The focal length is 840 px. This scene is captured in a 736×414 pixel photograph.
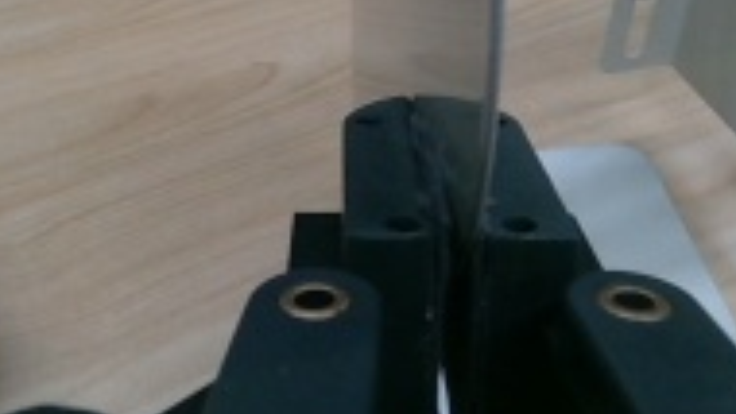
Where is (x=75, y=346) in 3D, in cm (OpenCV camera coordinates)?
(-7.0, 3.3, 20.4)

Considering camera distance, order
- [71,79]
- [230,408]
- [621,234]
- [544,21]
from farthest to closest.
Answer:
[544,21], [71,79], [621,234], [230,408]

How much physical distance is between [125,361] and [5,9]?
16.9cm

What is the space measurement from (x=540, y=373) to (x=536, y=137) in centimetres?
18.0

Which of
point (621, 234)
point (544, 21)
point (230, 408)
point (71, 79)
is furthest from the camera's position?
point (544, 21)

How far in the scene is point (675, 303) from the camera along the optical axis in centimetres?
7.4

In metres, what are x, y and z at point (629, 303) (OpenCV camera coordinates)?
(0.023, 0.008, 0.076)

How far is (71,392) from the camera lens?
0.195 meters

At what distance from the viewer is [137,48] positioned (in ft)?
0.942

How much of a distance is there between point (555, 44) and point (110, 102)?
152mm

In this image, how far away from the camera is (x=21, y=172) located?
0.244 metres

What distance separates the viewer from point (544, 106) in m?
0.268

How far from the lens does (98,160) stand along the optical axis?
24.8 centimetres

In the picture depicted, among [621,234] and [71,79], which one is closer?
[621,234]

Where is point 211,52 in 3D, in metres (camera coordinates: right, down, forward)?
(-0.054, -0.054, 0.286)

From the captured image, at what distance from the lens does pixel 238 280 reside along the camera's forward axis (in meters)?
0.218

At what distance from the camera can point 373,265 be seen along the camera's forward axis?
82mm

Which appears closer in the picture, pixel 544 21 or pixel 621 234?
pixel 621 234

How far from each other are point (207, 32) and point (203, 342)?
0.131 metres

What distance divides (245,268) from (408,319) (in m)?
0.142

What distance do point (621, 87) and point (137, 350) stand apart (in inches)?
6.74

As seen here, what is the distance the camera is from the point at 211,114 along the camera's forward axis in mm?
263
